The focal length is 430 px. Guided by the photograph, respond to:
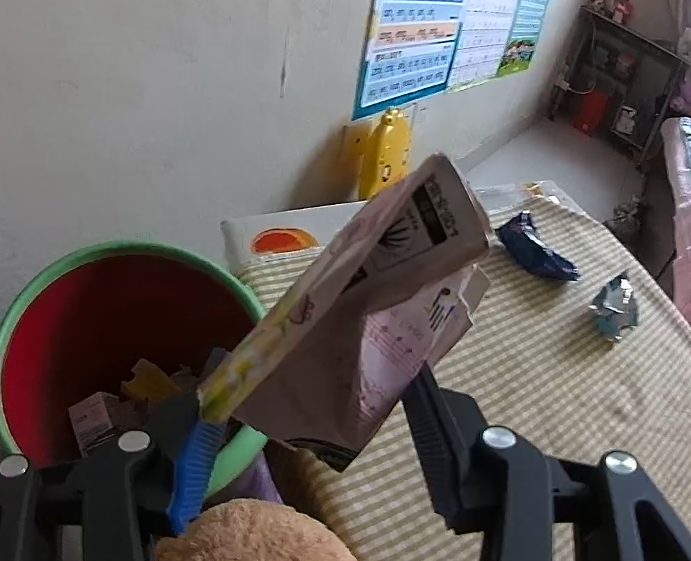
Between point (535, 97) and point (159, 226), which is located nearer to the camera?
point (159, 226)

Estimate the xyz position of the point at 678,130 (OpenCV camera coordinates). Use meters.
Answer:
(1.487, -0.619, 1.378)

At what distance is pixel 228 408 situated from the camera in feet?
0.27

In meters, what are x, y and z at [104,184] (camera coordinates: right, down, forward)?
(-0.293, -0.114, 0.454)

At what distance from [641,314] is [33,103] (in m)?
0.75

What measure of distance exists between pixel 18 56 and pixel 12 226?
19.6 centimetres

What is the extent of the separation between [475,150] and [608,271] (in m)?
1.09

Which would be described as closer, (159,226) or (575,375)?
(575,375)

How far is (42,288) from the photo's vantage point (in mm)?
309

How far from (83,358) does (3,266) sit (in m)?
0.16

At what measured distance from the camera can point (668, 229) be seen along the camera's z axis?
1.35 metres

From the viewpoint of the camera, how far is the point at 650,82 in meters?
1.92

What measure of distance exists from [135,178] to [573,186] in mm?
1754

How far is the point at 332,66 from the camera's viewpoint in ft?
2.14

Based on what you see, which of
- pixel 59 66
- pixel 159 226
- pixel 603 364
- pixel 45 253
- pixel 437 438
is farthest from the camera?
pixel 159 226

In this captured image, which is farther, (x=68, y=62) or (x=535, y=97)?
(x=535, y=97)

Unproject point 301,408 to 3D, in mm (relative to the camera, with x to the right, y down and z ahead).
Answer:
(-10, 30, 97)

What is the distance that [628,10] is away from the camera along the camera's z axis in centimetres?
178.8

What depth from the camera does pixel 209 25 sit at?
430 mm

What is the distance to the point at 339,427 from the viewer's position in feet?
0.32

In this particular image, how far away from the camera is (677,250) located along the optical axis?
0.76 meters

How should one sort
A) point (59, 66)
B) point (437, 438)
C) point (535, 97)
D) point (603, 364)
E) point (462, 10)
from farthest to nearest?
point (535, 97) → point (462, 10) → point (603, 364) → point (59, 66) → point (437, 438)

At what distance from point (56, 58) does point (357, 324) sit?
427 mm
